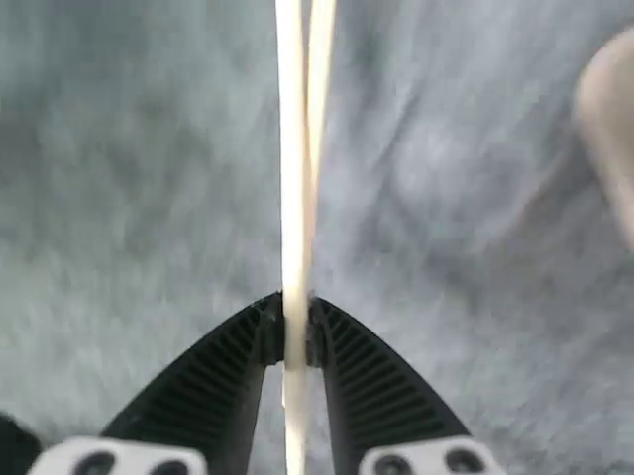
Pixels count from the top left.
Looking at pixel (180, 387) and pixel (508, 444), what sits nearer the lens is pixel (180, 387).
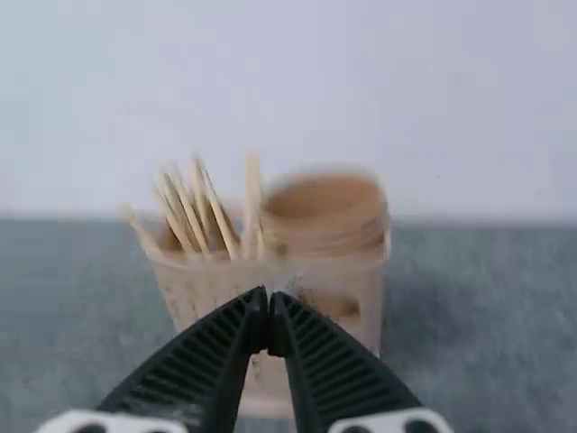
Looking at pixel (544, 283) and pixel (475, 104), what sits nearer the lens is pixel (544, 283).
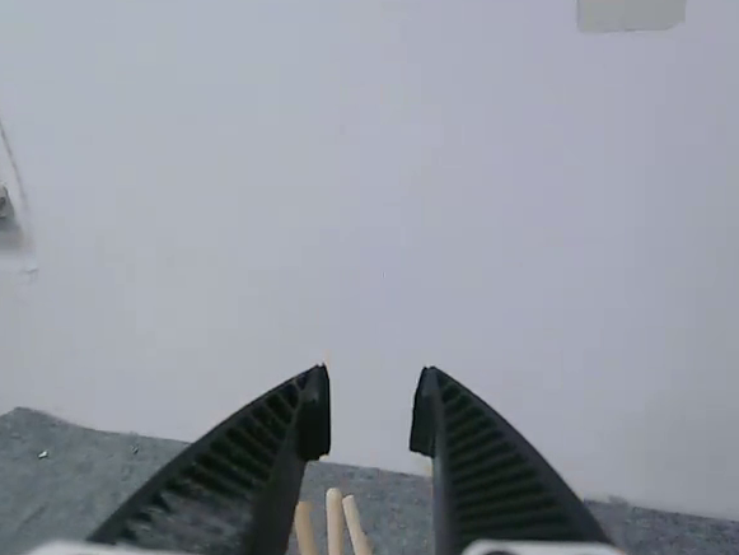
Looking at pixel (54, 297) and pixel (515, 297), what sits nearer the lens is pixel (515, 297).
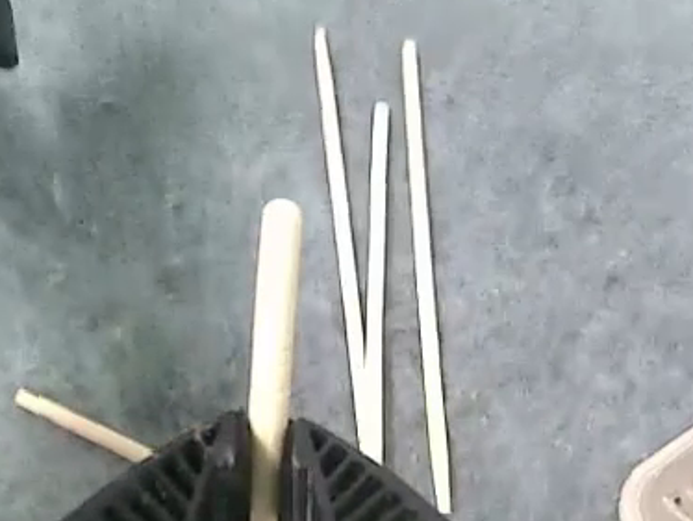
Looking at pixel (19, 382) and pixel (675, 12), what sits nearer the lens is pixel (19, 382).
